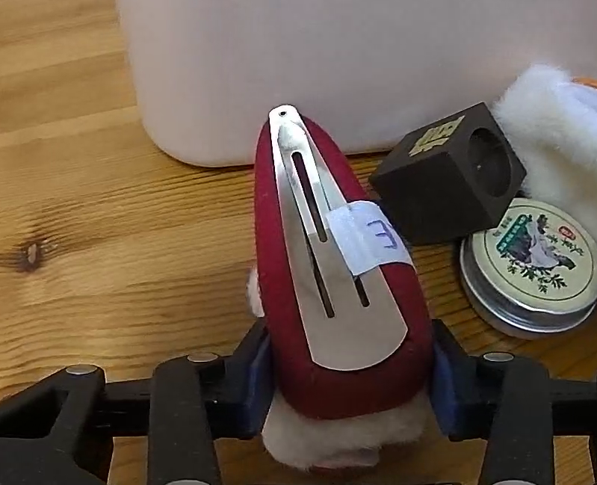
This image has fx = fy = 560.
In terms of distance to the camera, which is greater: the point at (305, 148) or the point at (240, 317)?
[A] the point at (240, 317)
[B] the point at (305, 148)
A
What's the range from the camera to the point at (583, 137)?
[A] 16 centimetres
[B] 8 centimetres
A
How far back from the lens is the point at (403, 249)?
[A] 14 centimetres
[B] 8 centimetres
A
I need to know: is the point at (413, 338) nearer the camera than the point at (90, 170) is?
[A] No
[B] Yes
B
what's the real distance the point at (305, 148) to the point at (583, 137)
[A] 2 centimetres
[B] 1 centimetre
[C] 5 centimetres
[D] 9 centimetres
D
